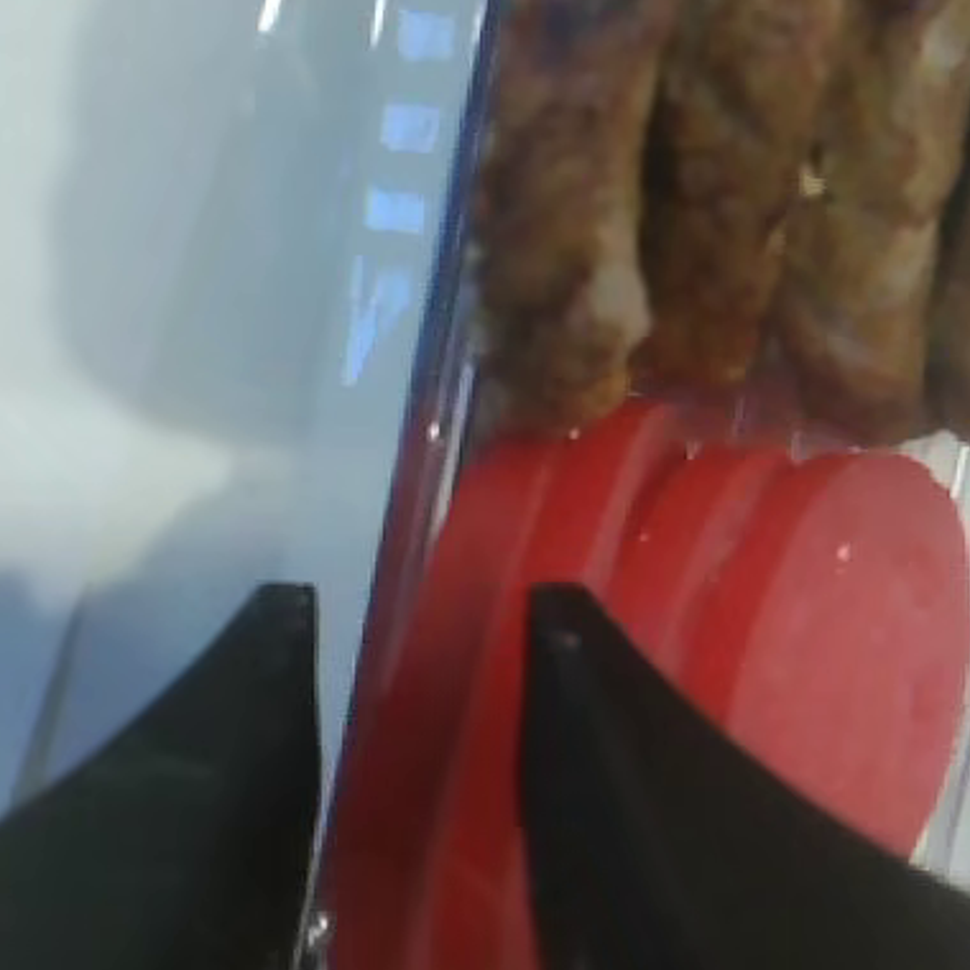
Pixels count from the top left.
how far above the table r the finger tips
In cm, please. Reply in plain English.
I'd estimate 6.5 cm.
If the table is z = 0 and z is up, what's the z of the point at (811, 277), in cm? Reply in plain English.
Its height is 5.7 cm.
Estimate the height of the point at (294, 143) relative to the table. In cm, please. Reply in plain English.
It's 0.0 cm up.
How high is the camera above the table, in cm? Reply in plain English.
It's 17.9 cm up.
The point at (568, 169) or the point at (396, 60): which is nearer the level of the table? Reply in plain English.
The point at (396, 60) is lower.
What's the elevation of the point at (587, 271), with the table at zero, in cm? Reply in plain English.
It's 8.2 cm up.
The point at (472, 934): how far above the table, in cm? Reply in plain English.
It's 6.6 cm up.
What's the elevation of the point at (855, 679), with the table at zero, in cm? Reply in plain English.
It's 2.9 cm up.
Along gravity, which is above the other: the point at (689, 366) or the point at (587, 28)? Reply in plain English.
The point at (587, 28) is higher.
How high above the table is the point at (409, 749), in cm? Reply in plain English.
Its height is 6.6 cm.
